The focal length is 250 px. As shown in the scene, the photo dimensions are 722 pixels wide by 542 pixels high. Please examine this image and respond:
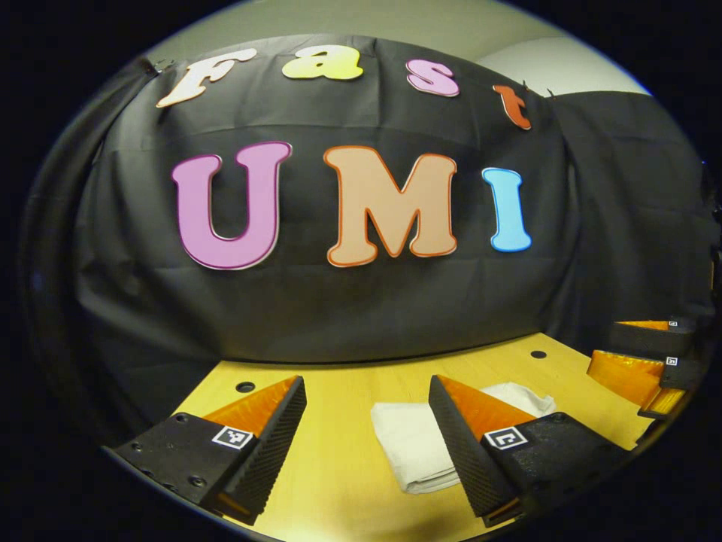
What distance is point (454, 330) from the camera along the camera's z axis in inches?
23.94

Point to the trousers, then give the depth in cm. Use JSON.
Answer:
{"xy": [412, 444], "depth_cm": 29.8}

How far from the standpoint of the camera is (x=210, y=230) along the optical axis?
1.487 feet

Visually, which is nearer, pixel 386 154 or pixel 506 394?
pixel 506 394

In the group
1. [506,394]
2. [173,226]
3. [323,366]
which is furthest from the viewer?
[323,366]

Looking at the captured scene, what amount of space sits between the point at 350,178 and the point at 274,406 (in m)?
0.49

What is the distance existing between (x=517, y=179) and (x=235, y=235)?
78.1 centimetres

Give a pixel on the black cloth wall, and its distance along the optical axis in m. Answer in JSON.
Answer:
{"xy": [371, 301], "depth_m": 0.563}

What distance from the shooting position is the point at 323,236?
50.4 centimetres

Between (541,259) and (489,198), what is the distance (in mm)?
293

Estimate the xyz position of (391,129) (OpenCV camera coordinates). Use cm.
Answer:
(7.0, -39.3, 49.0)

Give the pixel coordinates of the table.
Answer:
(341,490)

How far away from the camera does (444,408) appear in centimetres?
10.5

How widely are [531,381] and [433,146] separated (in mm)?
708

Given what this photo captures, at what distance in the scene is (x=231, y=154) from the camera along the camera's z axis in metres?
0.43

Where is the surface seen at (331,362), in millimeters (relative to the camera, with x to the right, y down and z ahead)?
(-83, 281, 609)

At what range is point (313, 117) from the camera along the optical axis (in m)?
0.45

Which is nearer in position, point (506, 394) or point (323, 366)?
point (506, 394)

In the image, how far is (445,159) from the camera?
0.52 m

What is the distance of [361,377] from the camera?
1.788 feet
